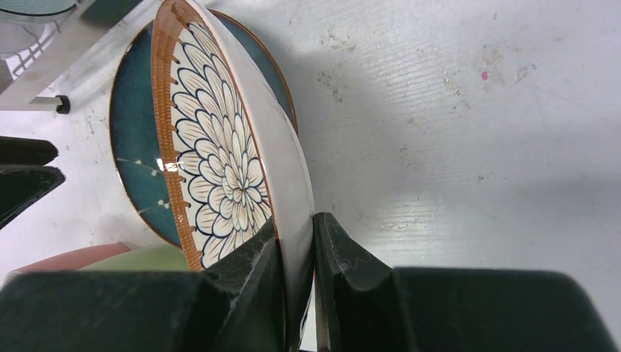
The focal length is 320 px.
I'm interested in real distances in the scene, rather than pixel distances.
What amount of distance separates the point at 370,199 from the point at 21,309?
0.759ft

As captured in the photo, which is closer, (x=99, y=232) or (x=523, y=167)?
(x=523, y=167)

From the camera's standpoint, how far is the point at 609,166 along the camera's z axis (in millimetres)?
184

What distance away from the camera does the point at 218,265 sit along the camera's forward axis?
8.2cm

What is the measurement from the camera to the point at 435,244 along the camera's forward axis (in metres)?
0.234

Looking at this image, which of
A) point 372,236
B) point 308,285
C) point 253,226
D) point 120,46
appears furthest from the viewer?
point 120,46

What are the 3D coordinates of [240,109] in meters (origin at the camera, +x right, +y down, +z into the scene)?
(-0.037, -0.036, 0.174)

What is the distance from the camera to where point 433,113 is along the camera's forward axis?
0.220m

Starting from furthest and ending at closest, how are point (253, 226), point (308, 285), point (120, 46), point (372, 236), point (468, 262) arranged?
1. point (120, 46)
2. point (372, 236)
3. point (468, 262)
4. point (253, 226)
5. point (308, 285)

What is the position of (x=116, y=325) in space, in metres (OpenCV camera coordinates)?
(-0.018, 0.014, 0.030)

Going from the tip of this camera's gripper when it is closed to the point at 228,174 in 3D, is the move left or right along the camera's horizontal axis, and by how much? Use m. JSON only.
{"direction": "left", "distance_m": 0.050}

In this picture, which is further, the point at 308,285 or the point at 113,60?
the point at 113,60

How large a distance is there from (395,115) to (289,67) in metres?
0.095

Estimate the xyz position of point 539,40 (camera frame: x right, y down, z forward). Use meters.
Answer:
(0.139, -0.081, 0.188)

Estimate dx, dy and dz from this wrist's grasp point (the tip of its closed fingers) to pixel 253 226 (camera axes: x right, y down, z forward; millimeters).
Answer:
(-30, 13, 46)

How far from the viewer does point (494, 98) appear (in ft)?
0.665

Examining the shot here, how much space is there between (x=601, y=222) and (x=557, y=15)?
0.413ft

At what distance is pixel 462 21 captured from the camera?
0.667 ft

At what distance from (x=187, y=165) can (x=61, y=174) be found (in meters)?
0.081

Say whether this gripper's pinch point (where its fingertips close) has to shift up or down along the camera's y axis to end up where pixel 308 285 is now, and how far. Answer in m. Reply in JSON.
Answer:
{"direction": "down", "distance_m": 0.023}

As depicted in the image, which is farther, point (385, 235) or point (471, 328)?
point (385, 235)

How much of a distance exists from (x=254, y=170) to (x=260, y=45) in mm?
105

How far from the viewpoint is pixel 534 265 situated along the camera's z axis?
0.683ft

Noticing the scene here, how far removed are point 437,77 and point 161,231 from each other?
28.1cm

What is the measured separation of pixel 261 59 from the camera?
0.235 metres

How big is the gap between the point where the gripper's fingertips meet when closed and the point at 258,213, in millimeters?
47

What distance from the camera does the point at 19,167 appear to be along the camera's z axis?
199 mm
